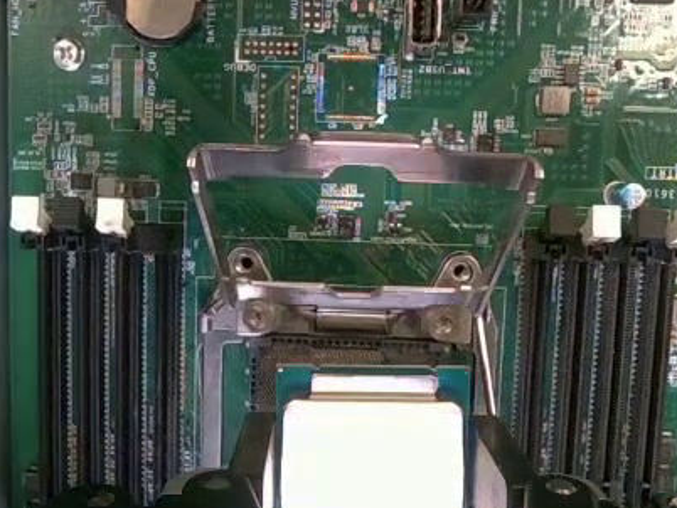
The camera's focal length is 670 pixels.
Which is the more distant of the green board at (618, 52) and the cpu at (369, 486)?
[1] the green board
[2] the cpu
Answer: [1]
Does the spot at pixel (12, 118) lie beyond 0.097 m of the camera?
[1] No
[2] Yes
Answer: [2]
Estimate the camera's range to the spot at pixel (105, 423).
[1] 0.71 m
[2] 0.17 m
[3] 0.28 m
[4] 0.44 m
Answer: [2]
